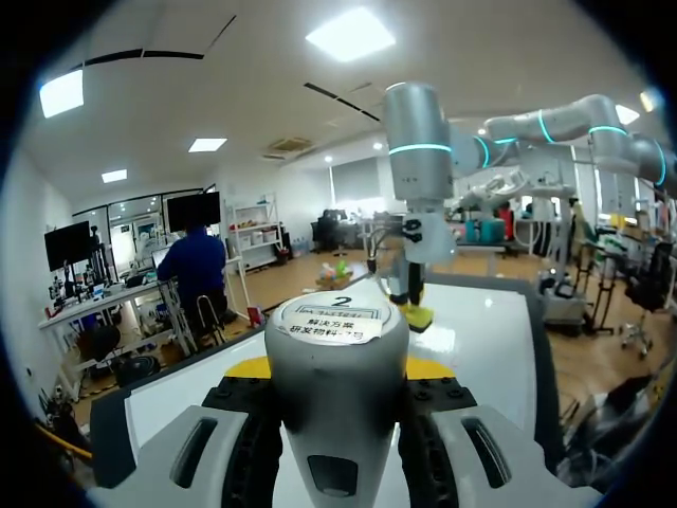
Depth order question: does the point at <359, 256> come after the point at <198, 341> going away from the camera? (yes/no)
Yes.

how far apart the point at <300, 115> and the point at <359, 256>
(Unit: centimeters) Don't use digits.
Three hundred seventeen centimetres.

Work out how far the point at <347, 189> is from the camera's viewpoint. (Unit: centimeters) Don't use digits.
Five hundred eighty-one centimetres.

